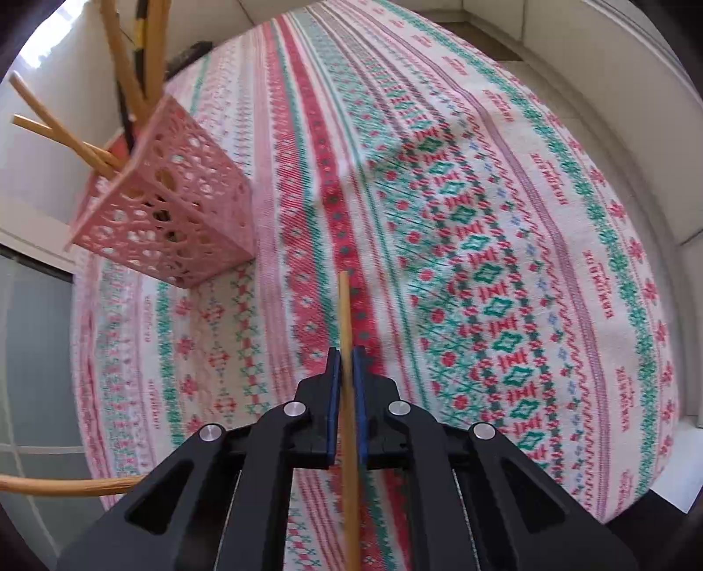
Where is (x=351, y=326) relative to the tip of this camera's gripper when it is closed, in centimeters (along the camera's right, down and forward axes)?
(0.1, -1.9, 0.4)

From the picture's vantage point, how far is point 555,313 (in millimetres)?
107

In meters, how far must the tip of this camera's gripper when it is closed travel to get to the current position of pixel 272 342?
0.04

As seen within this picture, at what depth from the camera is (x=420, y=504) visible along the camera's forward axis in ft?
0.15

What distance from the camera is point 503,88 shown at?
0.14 meters

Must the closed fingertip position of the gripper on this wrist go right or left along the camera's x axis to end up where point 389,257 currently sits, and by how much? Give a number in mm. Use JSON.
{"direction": "right", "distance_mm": 21}

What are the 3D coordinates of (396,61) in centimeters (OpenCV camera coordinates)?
(4.6, -21.3, 18.2)

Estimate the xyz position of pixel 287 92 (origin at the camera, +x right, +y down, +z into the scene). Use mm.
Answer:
(-57, -191, 205)

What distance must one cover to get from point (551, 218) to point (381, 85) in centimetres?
16.6

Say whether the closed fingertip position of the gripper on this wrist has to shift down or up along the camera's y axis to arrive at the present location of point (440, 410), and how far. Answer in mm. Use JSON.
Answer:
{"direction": "down", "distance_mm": 19}

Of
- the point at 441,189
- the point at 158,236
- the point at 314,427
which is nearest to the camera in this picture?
the point at 314,427

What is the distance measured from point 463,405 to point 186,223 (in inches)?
6.14

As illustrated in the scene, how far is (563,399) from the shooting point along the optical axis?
0.09 metres

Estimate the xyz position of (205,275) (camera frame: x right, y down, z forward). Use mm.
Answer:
(-93, -10, 161)

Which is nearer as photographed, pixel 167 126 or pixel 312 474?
pixel 167 126

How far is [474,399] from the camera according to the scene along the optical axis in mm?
109

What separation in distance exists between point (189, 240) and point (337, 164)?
0.334 ft

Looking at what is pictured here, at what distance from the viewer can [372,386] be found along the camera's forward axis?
0.09 m

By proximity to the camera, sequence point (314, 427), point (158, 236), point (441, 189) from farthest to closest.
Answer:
1. point (441, 189)
2. point (158, 236)
3. point (314, 427)

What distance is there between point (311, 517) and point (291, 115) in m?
0.29

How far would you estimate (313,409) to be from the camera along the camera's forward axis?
8.2 centimetres

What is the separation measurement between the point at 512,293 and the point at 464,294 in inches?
1.02

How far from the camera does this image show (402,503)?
0.338 feet

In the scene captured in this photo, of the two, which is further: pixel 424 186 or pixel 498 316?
pixel 424 186

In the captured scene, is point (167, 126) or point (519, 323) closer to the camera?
point (167, 126)

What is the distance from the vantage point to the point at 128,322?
0.606 feet

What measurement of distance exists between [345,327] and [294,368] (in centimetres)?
3.7
